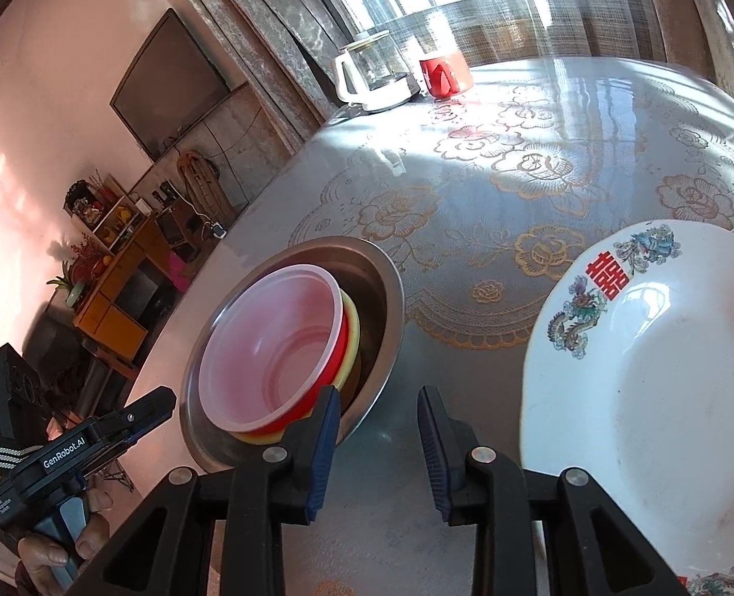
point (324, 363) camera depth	0.145 m
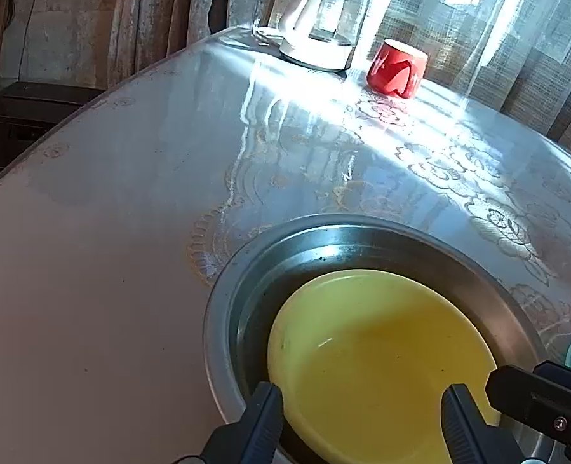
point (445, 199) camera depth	0.387 m
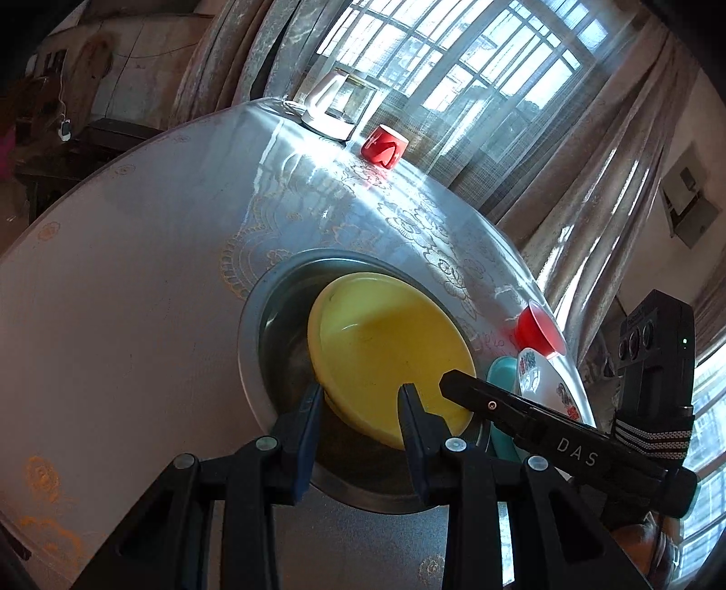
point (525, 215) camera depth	0.975 m
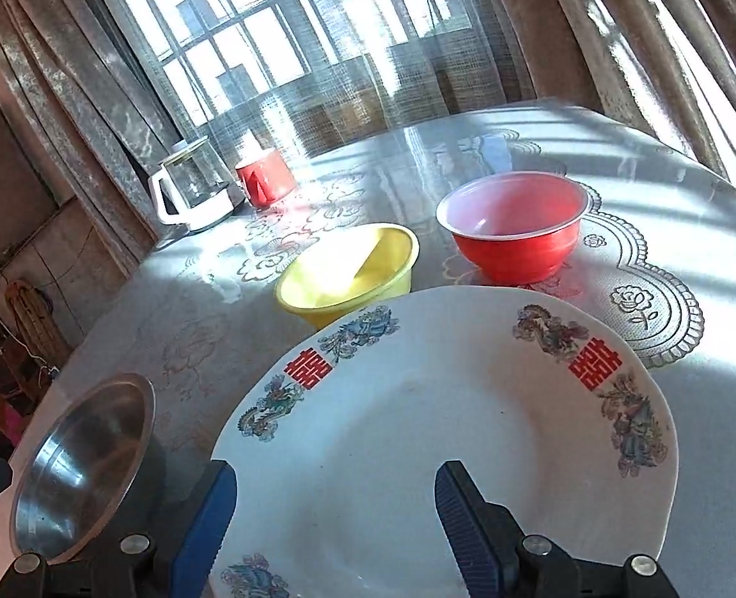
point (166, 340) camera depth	0.406 m
